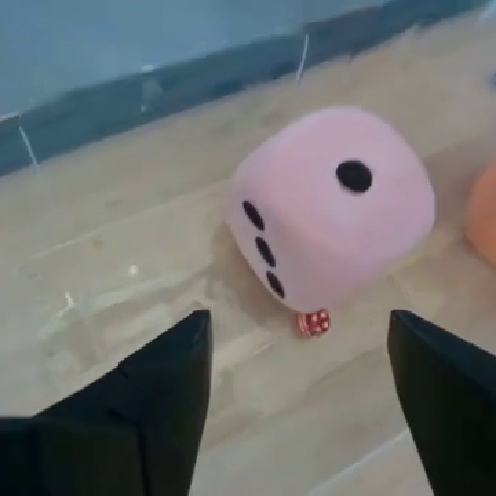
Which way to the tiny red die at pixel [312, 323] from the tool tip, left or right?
Right for the tiny red die at pixel [312, 323].
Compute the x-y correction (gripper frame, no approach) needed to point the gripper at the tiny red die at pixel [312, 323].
You'd move 2.2 cm to the right and 6.9 cm down.
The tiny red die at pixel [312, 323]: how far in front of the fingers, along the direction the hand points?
Approx. 13.0 cm.
